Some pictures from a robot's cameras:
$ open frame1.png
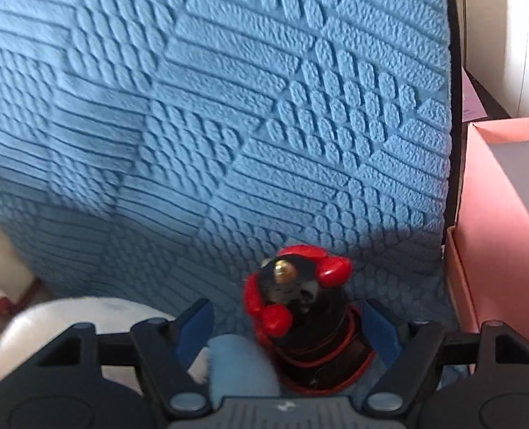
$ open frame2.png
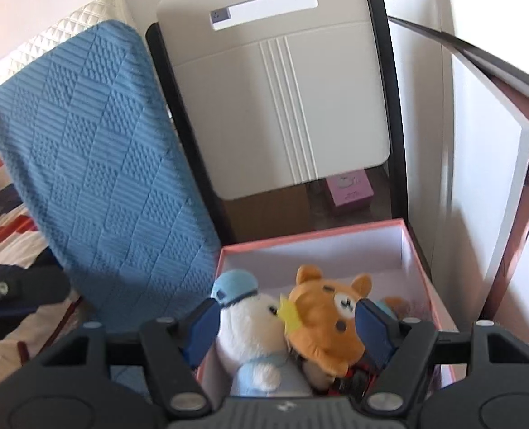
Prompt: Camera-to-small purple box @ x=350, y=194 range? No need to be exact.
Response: 1.17 meters

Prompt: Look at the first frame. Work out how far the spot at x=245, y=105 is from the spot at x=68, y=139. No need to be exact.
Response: 0.12 meters

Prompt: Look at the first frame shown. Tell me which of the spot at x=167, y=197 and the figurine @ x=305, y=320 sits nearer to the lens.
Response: the figurine @ x=305, y=320

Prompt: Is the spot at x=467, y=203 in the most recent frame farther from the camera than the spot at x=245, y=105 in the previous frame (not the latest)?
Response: yes

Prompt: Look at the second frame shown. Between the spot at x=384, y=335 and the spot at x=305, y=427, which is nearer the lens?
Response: the spot at x=305, y=427

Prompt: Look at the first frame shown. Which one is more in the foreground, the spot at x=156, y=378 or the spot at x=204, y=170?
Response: the spot at x=156, y=378

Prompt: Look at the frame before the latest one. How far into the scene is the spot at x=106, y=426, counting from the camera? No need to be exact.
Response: 0.05 meters

